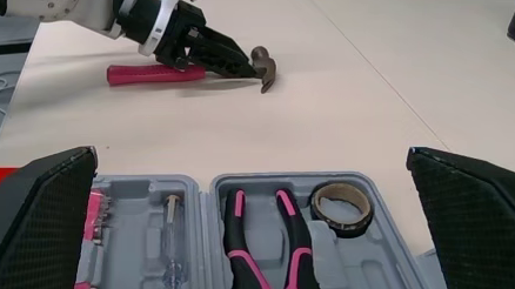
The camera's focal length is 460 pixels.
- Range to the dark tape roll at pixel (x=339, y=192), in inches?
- 12.8 in
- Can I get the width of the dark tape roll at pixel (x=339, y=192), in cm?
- 4.3 cm
